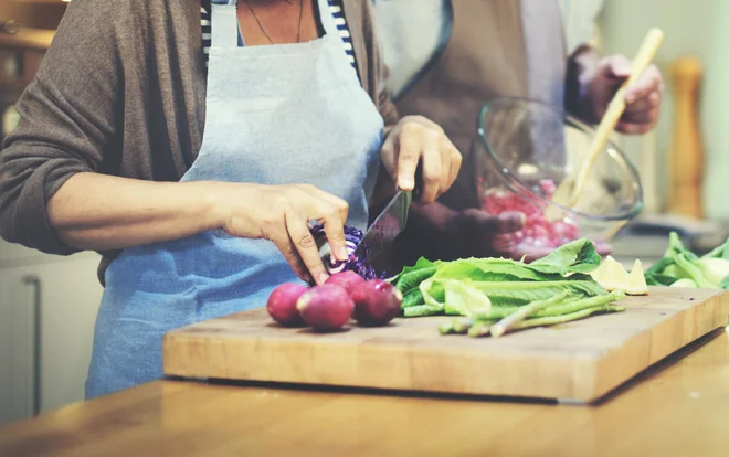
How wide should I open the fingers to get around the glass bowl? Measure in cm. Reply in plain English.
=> Best guess: 23 cm.
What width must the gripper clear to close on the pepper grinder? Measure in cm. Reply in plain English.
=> About 5 cm.
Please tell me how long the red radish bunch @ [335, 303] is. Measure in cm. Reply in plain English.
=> Probably 12 cm.
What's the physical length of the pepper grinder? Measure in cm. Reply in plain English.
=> Around 28 cm long.
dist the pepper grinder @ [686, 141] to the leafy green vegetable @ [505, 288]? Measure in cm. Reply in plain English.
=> 128 cm or so.
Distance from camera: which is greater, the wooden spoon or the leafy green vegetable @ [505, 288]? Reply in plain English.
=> The farther one is the wooden spoon.
